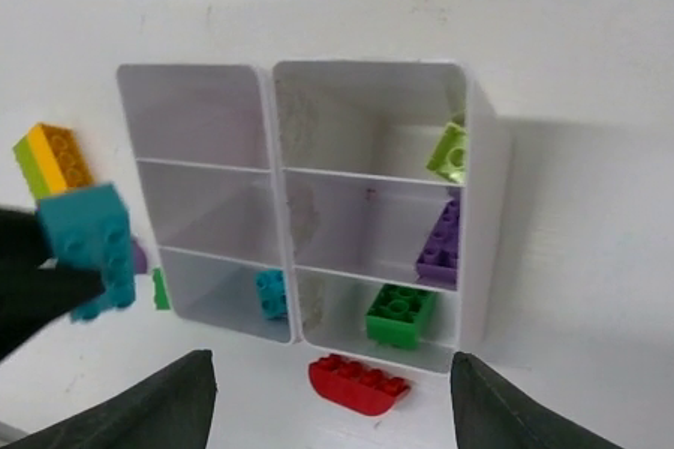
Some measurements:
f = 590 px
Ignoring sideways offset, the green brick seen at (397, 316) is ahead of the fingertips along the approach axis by 0.14 meters.
